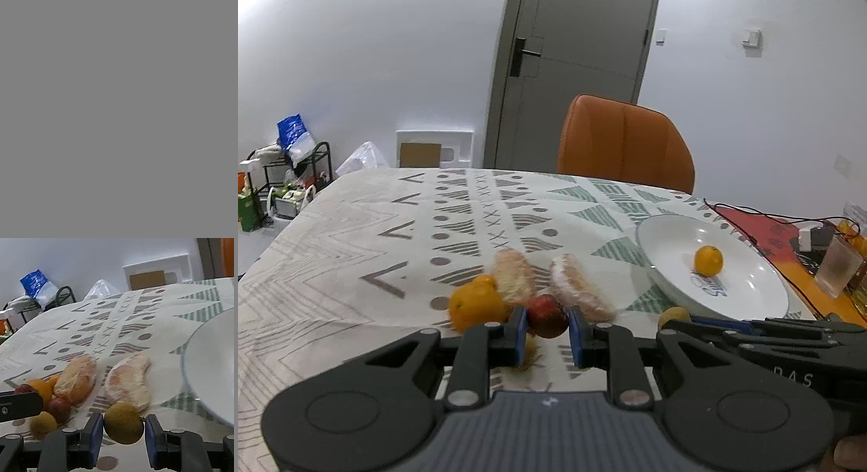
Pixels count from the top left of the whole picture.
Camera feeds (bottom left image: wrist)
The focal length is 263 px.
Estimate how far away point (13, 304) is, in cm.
194.1
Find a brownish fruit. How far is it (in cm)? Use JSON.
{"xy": [123, 423], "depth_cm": 13.0}
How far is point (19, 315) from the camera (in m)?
2.078
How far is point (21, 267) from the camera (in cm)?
198.1
